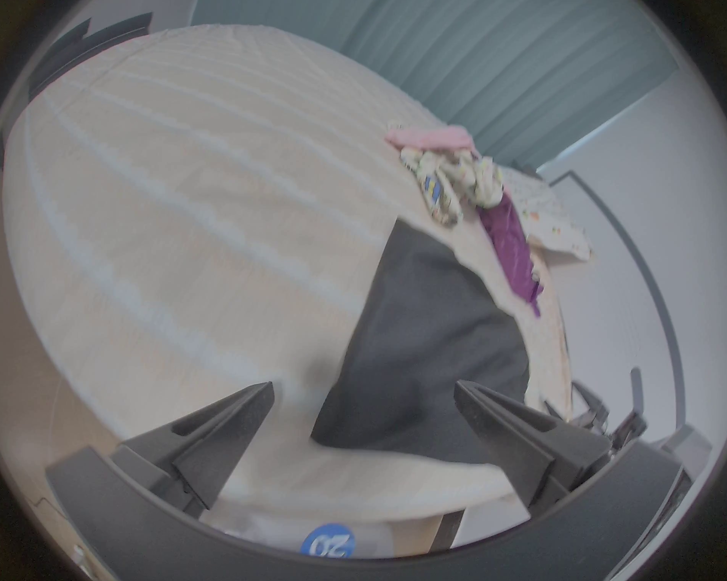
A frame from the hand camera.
Relative to the camera, the point at (378,391) sits at a depth of 122 mm.
Relative to the camera, the point at (252,174) sits at a depth of 149 mm.
Relative to the camera, the point at (276,126) sits at a depth of 184 mm.
Relative to the camera, the point at (281,118) sits at a depth of 194 mm.
Relative to the camera, the point at (520,290) sits at a depth of 370 mm.
Relative to the camera, the point at (528,235) sits at a depth of 603 mm.
The point at (520,290) and the point at (281,118) are 538 mm apart.
The distance from the camera to the point at (328,421) is 109 mm.
